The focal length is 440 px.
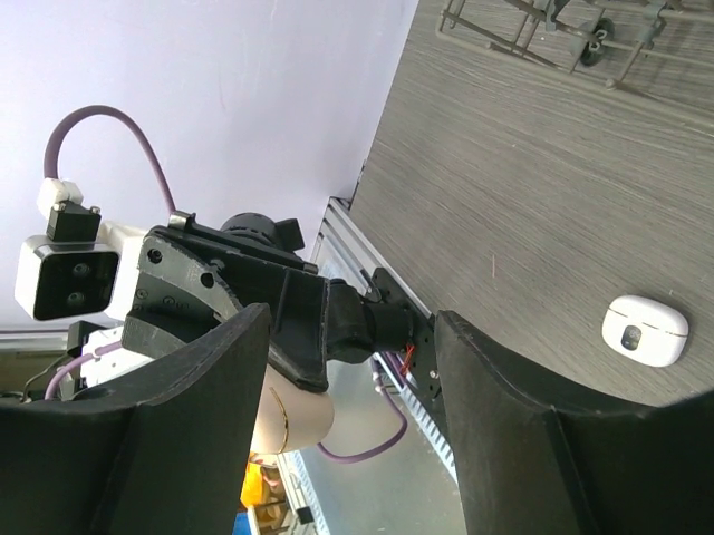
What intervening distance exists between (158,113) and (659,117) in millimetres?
579

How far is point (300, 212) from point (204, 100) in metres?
0.244

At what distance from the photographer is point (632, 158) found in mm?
339

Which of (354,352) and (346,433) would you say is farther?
(346,433)

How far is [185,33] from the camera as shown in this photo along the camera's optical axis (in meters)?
0.560

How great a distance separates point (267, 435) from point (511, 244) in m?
0.342

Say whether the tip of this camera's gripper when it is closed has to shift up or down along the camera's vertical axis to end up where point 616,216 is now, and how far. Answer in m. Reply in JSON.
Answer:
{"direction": "up", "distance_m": 0.058}

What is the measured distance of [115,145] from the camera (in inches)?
23.39

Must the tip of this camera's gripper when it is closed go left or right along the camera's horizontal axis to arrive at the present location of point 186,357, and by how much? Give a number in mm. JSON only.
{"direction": "left", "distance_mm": 35}

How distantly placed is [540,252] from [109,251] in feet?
1.151

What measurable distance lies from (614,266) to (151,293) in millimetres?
338

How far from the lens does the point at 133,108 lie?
1.901 feet

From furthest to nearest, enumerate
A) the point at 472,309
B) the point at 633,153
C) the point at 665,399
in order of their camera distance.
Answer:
the point at 472,309
the point at 633,153
the point at 665,399

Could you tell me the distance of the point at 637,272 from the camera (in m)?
0.333

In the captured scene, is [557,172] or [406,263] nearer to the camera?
[557,172]

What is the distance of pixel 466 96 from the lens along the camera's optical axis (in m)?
0.500

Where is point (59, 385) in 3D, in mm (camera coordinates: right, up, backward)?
(-291, -115, -420)

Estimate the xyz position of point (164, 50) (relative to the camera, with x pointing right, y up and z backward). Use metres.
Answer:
(-0.251, 0.280, -0.560)

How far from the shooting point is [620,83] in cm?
34.6

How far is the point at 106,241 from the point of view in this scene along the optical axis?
0.249m

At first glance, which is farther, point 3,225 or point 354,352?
point 3,225

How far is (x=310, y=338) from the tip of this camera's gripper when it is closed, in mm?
67

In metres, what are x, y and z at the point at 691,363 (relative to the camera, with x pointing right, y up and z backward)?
(0.231, -0.067, -0.300)

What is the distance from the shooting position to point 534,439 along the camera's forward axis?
66mm

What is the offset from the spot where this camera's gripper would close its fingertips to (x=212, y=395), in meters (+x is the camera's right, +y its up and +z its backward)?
(-0.029, -0.010, 0.056)

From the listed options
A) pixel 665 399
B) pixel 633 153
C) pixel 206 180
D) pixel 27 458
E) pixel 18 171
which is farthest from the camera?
pixel 206 180

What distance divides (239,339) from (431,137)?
1.615ft
